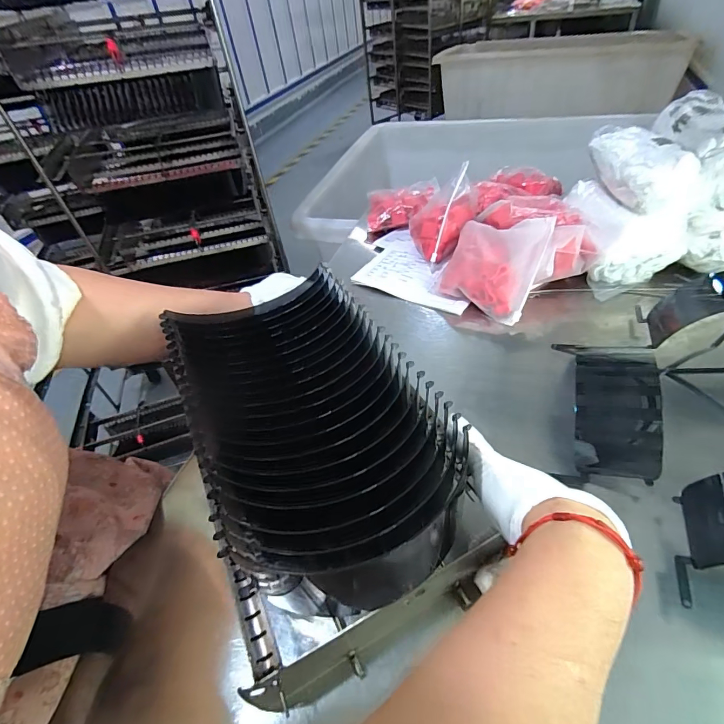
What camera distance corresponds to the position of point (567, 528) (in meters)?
0.187

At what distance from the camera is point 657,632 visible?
26.5 cm

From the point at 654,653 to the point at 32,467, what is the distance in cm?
40.3

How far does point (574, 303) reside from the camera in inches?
20.83

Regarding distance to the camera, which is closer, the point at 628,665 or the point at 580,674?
the point at 580,674

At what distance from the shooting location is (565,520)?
192mm

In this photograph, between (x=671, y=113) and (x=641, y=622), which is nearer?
(x=641, y=622)

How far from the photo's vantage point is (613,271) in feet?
1.683

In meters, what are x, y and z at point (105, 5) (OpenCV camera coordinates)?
(-0.433, -0.607, 0.743)

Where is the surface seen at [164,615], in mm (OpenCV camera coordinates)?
(-183, 237, 384)

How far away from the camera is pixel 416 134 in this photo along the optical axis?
1.512m

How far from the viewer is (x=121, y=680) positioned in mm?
341

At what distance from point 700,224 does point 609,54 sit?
1964 millimetres

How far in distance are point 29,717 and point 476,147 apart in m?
1.696

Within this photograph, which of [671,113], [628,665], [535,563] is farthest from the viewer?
[671,113]

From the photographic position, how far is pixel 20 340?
29.3 centimetres

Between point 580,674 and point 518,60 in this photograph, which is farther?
point 518,60

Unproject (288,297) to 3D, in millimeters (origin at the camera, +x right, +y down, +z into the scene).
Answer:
(-65, -58, 378)

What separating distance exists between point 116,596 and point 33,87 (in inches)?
32.39

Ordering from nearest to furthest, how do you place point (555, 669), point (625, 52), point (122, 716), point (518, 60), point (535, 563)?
point (555, 669)
point (535, 563)
point (122, 716)
point (625, 52)
point (518, 60)

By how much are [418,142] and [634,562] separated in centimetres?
163.3

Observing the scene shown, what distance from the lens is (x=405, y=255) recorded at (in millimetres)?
625

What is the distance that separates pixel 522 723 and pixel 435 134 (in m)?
1.666
